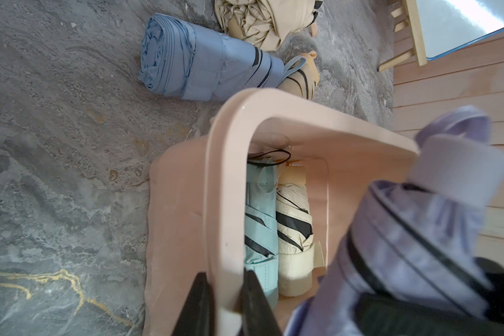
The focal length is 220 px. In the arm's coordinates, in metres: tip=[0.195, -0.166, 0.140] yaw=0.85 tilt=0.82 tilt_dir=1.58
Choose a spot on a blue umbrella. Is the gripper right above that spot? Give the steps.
Blue umbrella: at (205, 62)
Going straight down, the gripper lands at: (134, 220)
Offset right in the picture ≈ 0.042 m
Offset up in the picture ≈ 0.127 m
Picture right, in the arm's axes = (cos(yaw), sin(yaw)) = (cos(0.85), sin(0.85)) = (0.660, 0.751)
Picture up, in the arm's axes = (-sin(yaw), cos(yaw)) = (-0.751, 0.660)
Move = offset right · picture right + offset up · picture up = 0.042 · (0.660, 0.751) + 0.127 · (-0.751, 0.660) = (-0.068, 0.115) m
New position = tip + move = (0.195, -0.166) + (-0.068, 0.115) = (0.127, -0.051) m
Length of the move = √((-0.068)² + 0.115²) = 0.134 m
Lined up (within 0.02 m)? 0.134 ≥ 0.02, so no
